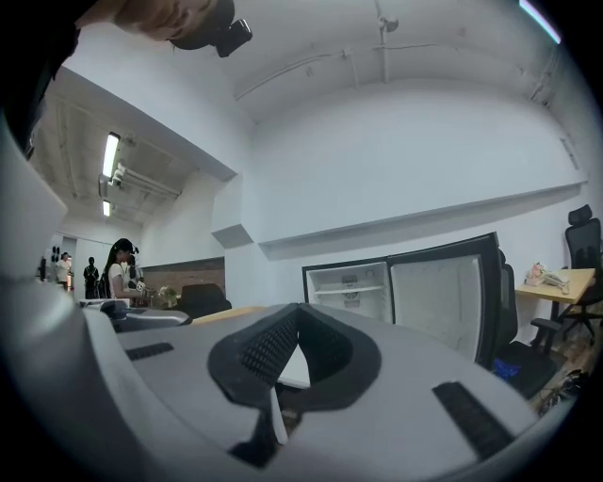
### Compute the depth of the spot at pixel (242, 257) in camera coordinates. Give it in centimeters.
The spot at pixel (242, 257) sits about 119.8 centimeters away.

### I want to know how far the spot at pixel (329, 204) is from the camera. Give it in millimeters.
Around 998 millimeters.

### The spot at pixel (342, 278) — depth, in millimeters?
Depth: 819 millimeters.

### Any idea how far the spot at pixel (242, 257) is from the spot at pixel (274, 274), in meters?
0.323 meters

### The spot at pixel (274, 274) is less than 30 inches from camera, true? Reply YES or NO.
NO.

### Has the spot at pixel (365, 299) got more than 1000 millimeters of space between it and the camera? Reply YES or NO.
NO.

